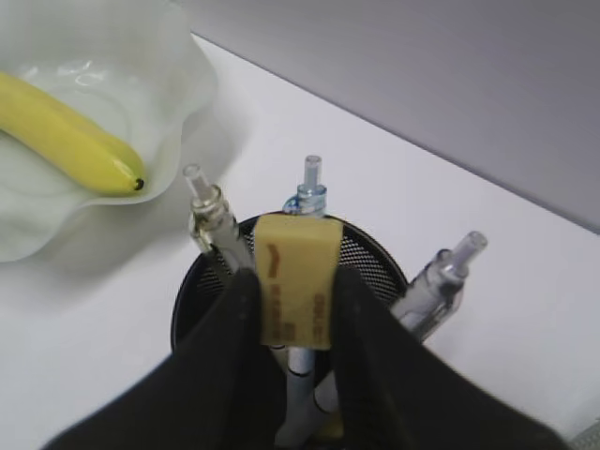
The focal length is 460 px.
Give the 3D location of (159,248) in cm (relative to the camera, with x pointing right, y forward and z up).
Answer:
(-7.9, 25.5, -2.3)

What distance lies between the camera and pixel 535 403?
227 millimetres

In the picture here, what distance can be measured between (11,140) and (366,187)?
0.773ft

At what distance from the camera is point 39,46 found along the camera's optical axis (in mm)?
343

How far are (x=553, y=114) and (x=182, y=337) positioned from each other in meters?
0.230

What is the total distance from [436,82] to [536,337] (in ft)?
0.521

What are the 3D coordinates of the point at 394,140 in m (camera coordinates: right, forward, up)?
(0.065, 0.323, 0.047)

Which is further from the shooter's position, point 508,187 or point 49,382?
point 508,187

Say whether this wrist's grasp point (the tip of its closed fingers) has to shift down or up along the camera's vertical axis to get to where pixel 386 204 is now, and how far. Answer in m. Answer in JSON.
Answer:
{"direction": "up", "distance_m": 0.027}

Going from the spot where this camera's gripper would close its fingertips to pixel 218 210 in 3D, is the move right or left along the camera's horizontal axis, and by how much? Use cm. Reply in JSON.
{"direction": "left", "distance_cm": 2.7}

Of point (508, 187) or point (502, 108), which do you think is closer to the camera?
point (502, 108)

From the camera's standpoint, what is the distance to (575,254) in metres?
0.279

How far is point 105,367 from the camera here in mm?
224

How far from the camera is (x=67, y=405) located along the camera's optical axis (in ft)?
0.704

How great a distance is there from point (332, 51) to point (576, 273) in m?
0.209

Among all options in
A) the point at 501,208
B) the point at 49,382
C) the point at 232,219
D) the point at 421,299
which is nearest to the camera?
the point at 421,299

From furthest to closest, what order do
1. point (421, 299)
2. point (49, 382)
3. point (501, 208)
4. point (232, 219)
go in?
point (501, 208)
point (49, 382)
point (232, 219)
point (421, 299)

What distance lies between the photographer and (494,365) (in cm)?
23.7

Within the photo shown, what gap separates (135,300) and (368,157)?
0.171 metres

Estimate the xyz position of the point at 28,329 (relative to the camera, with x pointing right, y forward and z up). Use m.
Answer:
(-0.136, 0.230, -0.061)

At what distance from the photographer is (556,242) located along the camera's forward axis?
0.283m

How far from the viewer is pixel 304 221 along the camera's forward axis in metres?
0.113

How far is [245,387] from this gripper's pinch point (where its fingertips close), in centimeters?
3.5

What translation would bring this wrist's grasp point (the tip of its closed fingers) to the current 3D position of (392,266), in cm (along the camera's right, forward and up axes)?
(3.5, 4.9, 0.4)

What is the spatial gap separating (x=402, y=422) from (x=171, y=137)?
9.57 inches

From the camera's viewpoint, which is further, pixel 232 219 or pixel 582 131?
pixel 582 131

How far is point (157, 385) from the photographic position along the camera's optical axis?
2.76 inches
